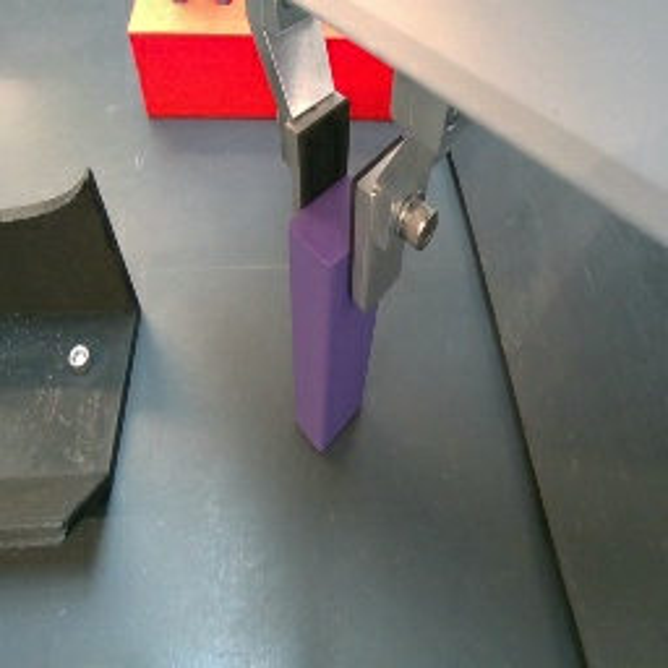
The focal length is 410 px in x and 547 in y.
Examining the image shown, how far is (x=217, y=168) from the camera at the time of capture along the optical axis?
292 mm

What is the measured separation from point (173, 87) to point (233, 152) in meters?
0.056

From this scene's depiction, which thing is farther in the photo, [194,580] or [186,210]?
[186,210]

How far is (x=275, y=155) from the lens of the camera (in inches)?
11.93

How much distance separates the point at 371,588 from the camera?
18.1 cm

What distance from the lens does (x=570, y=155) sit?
62mm

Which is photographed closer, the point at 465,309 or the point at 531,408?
the point at 531,408

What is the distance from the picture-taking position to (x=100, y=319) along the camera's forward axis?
0.221 metres

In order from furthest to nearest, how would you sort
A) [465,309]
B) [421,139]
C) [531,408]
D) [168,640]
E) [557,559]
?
[465,309]
[531,408]
[557,559]
[168,640]
[421,139]

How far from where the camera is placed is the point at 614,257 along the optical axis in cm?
20.3

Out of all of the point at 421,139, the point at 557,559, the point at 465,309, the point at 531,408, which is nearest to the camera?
the point at 421,139

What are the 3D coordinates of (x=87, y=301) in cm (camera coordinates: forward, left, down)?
(21.6, 12.8, -1.3)

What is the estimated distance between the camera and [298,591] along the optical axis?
0.178 metres

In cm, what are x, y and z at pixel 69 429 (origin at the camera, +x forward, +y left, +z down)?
(19.3, 12.3, 3.4)

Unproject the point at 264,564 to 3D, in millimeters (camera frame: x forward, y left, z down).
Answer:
(182, 28, 78)

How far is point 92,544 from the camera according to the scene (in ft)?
0.589

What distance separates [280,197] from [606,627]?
24.9 cm

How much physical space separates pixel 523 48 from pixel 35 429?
0.734 feet

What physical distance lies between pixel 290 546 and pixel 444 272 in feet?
0.526

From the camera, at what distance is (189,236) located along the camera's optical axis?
262 mm

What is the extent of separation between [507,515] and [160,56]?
0.308m

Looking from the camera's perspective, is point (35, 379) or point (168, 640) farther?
point (35, 379)

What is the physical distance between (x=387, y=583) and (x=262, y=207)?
0.191 metres
